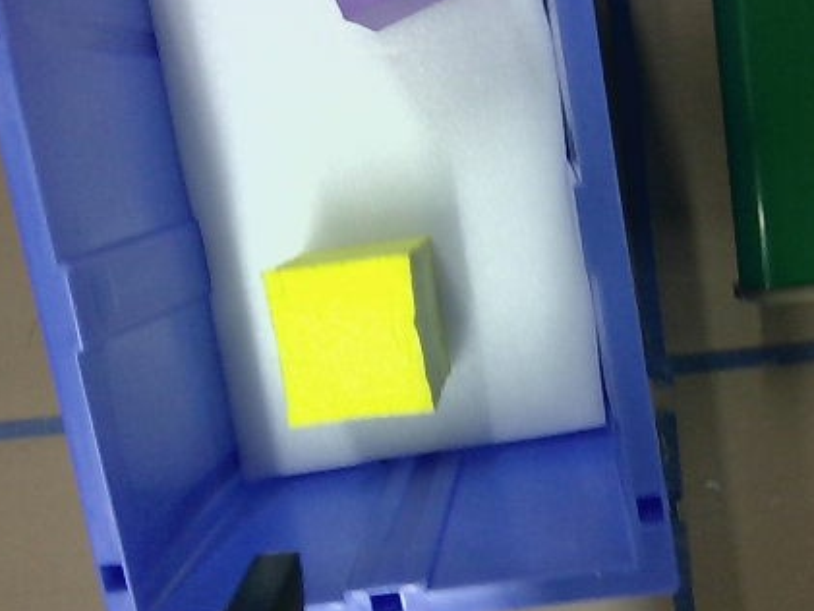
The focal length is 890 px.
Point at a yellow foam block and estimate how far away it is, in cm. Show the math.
Pixel: (354, 310)
Opposite edges: (279, 346), (440, 322)
Apparent size = sqrt((440 - 279)^2 + (346 - 322)^2) = 163 px
Real size: about 6.7 cm
Depth = focal length * real size / apparent size = 890 * 6.7 / 163 = 36.6 cm
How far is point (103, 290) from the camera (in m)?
0.322
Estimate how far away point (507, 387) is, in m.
0.406
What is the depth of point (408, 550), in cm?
32.7
